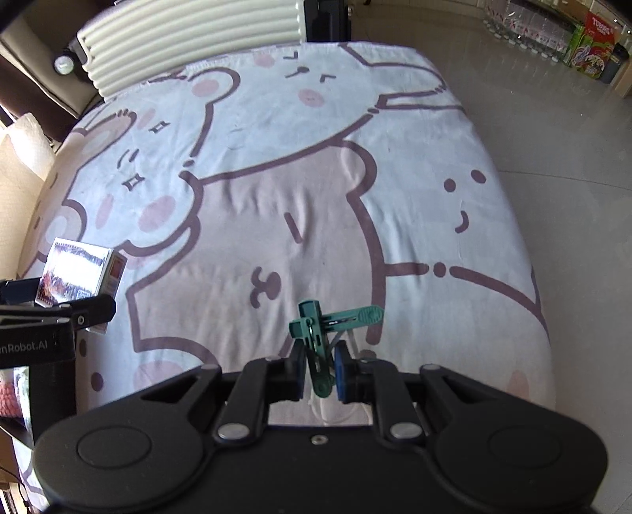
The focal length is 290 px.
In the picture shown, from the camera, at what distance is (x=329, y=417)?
209mm

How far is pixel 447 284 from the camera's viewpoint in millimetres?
247

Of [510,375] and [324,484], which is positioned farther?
[510,375]

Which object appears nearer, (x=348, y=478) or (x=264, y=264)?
(x=348, y=478)

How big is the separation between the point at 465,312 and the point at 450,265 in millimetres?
46

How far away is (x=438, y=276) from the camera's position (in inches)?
9.83

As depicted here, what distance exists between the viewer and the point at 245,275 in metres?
0.255

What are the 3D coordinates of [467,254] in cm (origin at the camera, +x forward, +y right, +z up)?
(25.6, 13.7, 2.9)

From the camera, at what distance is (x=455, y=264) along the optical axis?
9.98 inches

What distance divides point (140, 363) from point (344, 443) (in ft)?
0.789

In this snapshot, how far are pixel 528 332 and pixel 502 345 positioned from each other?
0.116 feet

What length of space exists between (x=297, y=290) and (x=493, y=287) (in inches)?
7.16

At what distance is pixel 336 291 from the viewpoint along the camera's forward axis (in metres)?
0.249

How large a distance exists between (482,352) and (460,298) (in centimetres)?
5.2

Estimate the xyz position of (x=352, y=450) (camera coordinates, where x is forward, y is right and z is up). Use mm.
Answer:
(53, 6, -34)

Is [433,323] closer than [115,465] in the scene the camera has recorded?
No

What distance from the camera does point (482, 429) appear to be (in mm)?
53

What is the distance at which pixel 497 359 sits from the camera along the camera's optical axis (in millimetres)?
217

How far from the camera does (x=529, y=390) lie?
0.204 metres

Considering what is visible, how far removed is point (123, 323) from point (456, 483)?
0.291 meters

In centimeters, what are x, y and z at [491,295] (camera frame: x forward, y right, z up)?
(24.1, 15.6, -1.0)
